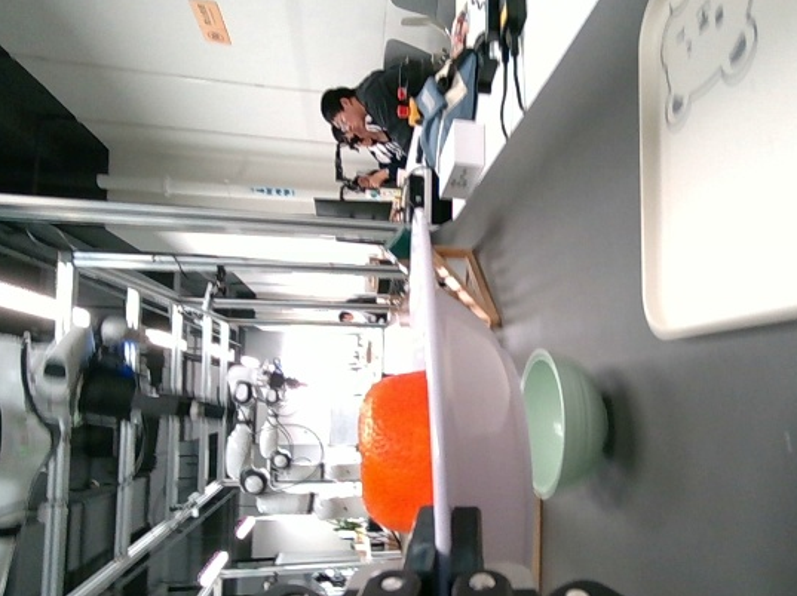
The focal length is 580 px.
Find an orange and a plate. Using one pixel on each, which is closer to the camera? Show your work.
Orange: at (398, 449), depth ≈ 19.6 cm
Plate: at (496, 420), depth ≈ 17.2 cm
Comparison: 17.2 < 19.6
Closer to the camera: plate
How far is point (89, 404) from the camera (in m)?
0.714
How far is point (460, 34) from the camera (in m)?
1.352
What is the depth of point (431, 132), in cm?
132.7
